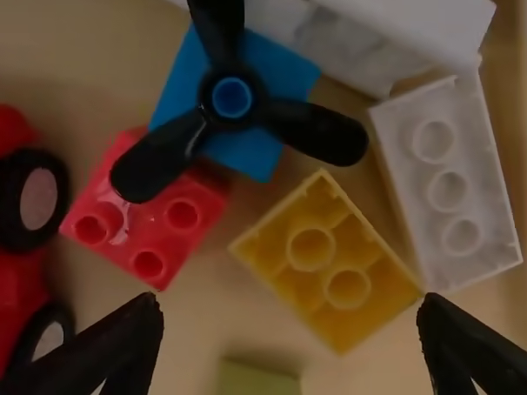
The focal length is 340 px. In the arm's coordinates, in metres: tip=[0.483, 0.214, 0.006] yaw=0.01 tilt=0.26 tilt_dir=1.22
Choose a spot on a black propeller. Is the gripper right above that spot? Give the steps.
Black propeller: at (231, 98)
Where the gripper would land: (286, 309)
Error right in the picture ≈ -0.012 m
Error up in the picture ≈ 0.058 m
Picture right, in the arm's axes = (cos(yaw), sin(yaw)) = (cos(0.01), sin(0.01)) = (1.000, 0.010)
Picture up, in the arm's axes = (-sin(yaw), cos(yaw)) = (-0.010, 1.000)
Move = error right × picture right + error up × picture up = -0.012 × (1.000, 0.010) + 0.058 × (-0.010, 1.000) = (-0.013, 0.058) m
New position = tip + move = (0.483, 0.214) + (-0.013, 0.058) = (0.470, 0.272) m
Distance to move = √((-0.013)² + 0.058²) = 0.059 m
Lined up (within 0.02 m)? 0.059 ≥ 0.02, so no
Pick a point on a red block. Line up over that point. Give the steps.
Red block: at (148, 212)
Where the gripper would land: (286, 309)
Error right in the picture ≈ -0.036 m
Error up in the picture ≈ 0.029 m
Picture right, in the arm's axes = (cos(yaw), sin(yaw)) = (cos(0.01), sin(0.01)) = (1.000, 0.010)
Picture up, in the arm's axes = (-sin(yaw), cos(yaw)) = (-0.010, 1.000)
Move = error right × picture right + error up × picture up = -0.036 × (1.000, 0.010) + 0.029 × (-0.010, 1.000) = (-0.036, 0.029) m
New position = tip + move = (0.483, 0.214) + (-0.036, 0.029) = (0.447, 0.243) m
Distance to move = √((-0.036)² + 0.029²) = 0.046 m
Already lined up (within 0.02 m)? 0.046 ≥ 0.02, so no
